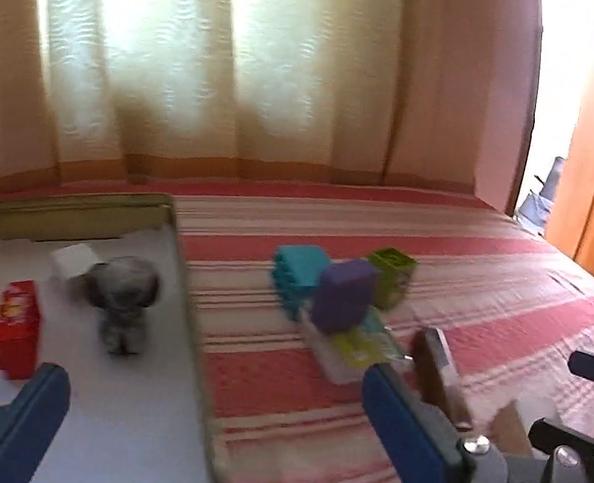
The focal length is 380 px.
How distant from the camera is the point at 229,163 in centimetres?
52.8

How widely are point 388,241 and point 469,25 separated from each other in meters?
0.456

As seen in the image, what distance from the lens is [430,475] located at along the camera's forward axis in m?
0.070

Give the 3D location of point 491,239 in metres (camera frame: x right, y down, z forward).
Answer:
(0.306, -0.007, 0.526)

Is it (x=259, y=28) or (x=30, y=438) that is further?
(x=259, y=28)

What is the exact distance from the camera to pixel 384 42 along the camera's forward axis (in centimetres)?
51.9

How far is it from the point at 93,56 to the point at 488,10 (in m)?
0.678

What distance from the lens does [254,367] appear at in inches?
8.85

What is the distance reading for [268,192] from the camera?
1.728 ft

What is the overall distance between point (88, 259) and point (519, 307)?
42.6 centimetres

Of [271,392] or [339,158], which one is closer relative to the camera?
[271,392]

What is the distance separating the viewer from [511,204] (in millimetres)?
931

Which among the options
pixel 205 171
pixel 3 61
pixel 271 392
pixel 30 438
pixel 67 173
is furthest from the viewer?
pixel 205 171

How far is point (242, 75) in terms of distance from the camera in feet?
1.600

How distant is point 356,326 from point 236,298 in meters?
0.101

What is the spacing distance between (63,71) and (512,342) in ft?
1.869

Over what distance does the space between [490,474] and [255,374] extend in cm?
17.7

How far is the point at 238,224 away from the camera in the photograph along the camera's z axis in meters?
0.414

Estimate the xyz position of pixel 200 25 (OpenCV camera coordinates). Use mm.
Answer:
(-106, -275, 403)

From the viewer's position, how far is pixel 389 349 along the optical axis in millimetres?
225

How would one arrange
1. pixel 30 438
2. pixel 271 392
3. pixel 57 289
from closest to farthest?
1. pixel 30 438
2. pixel 271 392
3. pixel 57 289

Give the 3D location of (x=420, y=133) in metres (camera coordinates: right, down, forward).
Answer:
(0.226, -0.189, 0.621)

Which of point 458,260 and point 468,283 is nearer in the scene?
point 468,283
